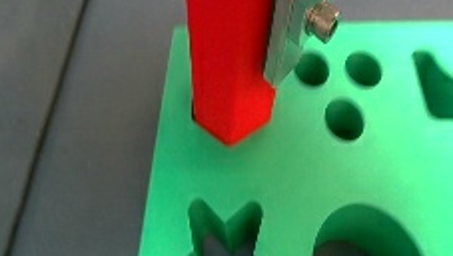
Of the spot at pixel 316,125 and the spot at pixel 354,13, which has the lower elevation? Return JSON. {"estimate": "spot at pixel 354,13"}
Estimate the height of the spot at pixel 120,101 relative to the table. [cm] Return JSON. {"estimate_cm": 0.0}
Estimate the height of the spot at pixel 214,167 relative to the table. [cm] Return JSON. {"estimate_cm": 4.8}
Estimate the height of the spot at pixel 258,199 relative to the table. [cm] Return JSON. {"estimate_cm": 4.8}
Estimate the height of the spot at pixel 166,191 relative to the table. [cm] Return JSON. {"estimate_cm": 4.8}
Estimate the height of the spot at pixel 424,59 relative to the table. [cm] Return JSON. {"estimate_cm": 4.4}
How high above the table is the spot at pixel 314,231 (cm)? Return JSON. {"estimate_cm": 4.8}
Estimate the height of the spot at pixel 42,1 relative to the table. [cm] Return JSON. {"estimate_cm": 3.0}
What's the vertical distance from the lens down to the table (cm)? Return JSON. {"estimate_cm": 20.9}
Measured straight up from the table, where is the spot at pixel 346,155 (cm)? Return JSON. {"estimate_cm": 4.8}
